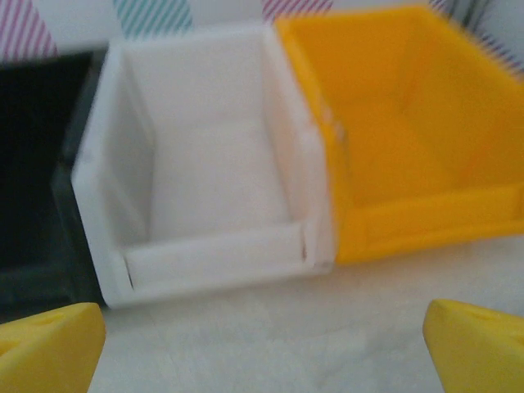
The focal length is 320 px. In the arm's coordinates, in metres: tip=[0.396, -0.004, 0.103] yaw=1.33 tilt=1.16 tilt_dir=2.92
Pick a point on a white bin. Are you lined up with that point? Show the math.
White bin: pixel (201, 183)
Spot straight below the gripper: (271, 382)
Error right in the image ≈ -0.051 m
Error up in the image ≈ 0.136 m
Image right, in the arm's axes = (cos(yaw), sin(yaw)) = (cos(1.33), sin(1.33)) = (0.238, 0.971)
Image up, in the arm's axes = (-sin(yaw), cos(yaw)) = (-0.971, 0.238)
Move = error right × image right + error up × image up = -0.051 × (0.238, 0.971) + 0.136 × (-0.971, 0.238) = (-0.144, -0.017) m
Target = tip + move = (0.396, -0.004) + (-0.144, -0.017) = (0.252, -0.021) m
Length of the move = √((-0.144)² + (-0.017)²) = 0.145 m
Lined up (within 0.02 m)? 0.145 ≥ 0.02, so no
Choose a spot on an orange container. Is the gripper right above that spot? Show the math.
Orange container: pixel (419, 115)
Spot straight below the gripper: (271, 382)
Error right in the image ≈ 0.128 m
Error up in the image ≈ 0.189 m
Image right, in the arm's axes = (cos(yaw), sin(yaw)) = (cos(1.33), sin(1.33)) = (0.238, 0.971)
Image up, in the arm's axes = (-sin(yaw), cos(yaw)) = (-0.971, 0.238)
Move = error right × image right + error up × image up = 0.128 × (0.238, 0.971) + 0.189 × (-0.971, 0.238) = (-0.153, 0.169) m
Target = tip + move = (0.396, -0.004) + (-0.153, 0.169) = (0.243, 0.165) m
Length of the move = √((-0.153)² + 0.169²) = 0.228 m
Lined up (within 0.02 m)? 0.228 ≥ 0.02, so no
